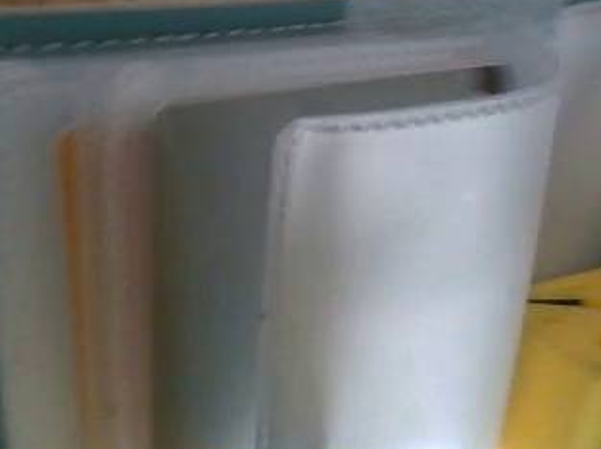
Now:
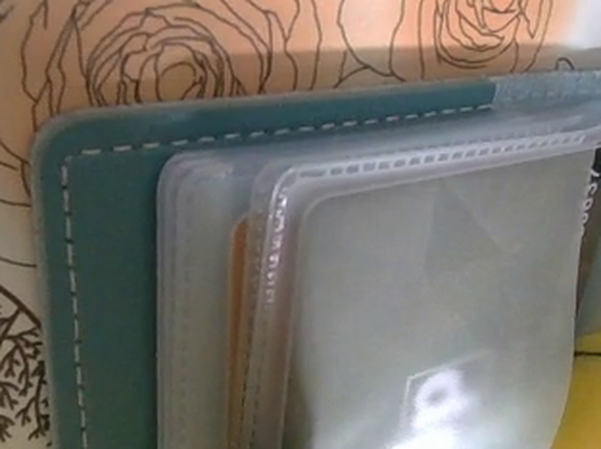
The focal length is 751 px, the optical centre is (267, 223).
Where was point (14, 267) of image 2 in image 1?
out of view
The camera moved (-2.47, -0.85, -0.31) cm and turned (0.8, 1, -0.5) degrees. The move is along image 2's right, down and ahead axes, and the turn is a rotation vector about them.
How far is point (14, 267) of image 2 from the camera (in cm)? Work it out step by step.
Same point in image 1: out of view, so can't triangulate
Depth by eye ≈ 7.6 cm
